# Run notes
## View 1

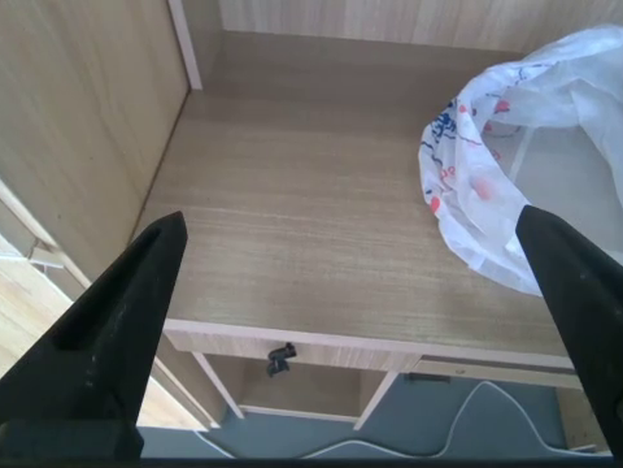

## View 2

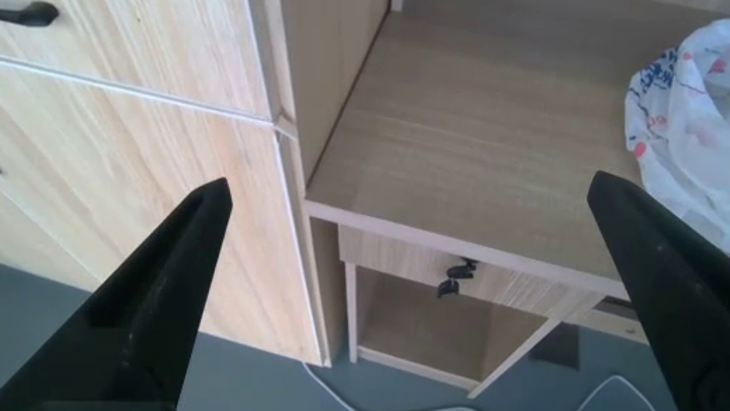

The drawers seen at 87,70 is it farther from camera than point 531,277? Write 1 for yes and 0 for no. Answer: 0
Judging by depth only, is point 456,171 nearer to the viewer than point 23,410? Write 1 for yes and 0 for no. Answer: 0
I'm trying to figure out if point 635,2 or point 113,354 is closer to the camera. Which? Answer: point 113,354
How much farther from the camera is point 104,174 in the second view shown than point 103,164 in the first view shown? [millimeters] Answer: 124
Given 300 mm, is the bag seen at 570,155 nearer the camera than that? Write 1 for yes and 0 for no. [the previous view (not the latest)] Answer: 0
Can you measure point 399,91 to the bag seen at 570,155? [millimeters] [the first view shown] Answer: 229
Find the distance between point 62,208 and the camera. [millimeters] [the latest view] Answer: 610
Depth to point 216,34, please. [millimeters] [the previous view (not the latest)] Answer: 607
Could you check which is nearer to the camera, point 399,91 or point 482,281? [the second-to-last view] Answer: point 482,281
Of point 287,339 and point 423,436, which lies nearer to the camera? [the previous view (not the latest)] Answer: point 287,339
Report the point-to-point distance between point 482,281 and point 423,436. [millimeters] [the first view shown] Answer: 705
